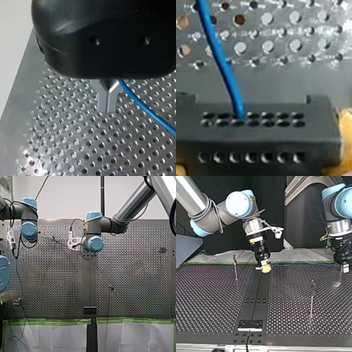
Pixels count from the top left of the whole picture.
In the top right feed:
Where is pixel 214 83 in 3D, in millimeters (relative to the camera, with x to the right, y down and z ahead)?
(-35, -3, 347)

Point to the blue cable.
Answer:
(202,5)

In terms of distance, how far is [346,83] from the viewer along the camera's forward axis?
35.9 centimetres

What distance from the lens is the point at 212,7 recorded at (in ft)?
1.104

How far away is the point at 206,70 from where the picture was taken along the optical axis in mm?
345

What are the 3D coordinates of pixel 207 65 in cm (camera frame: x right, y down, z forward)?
(-4.0, -1.6, 34.4)

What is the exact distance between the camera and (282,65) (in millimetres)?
351

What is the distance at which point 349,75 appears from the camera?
35.8 cm

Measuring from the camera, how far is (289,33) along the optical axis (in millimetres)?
346

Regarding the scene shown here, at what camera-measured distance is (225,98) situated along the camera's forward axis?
1.150ft

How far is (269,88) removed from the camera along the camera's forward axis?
1.157ft
